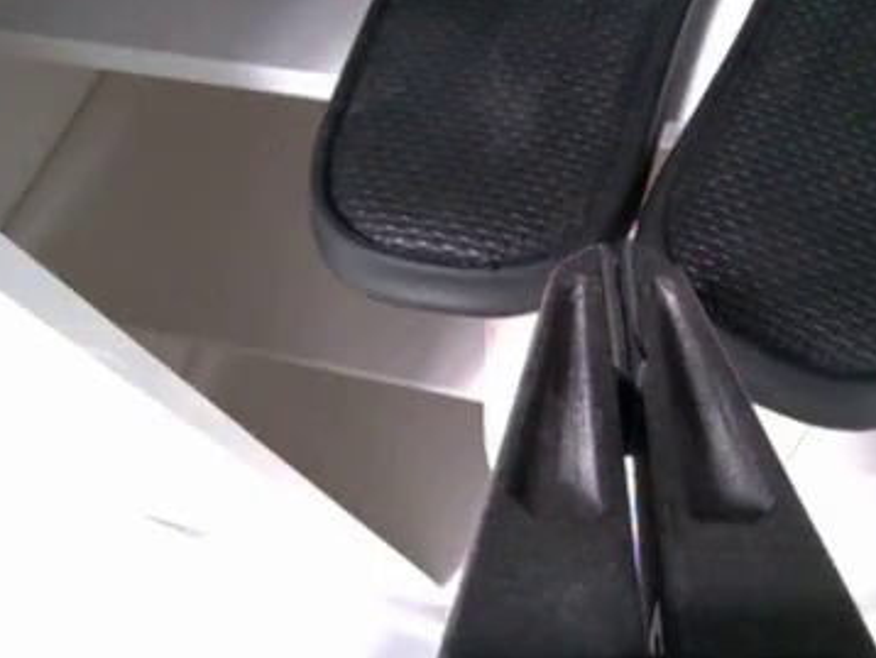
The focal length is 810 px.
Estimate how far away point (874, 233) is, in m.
0.179
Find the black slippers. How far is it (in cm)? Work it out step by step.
Location: (512, 99)
Opposite edges: (366, 24), (656, 122)
Span in the image = √((656 − 366)² + (122 − 24)²) = 306 px
Actual span ≈ 8.3 cm
Depth = focal length × actual span / span in the image = 810 × 8.3 / 306 = 22.0 cm
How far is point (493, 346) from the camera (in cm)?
42.7
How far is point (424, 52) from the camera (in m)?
0.212
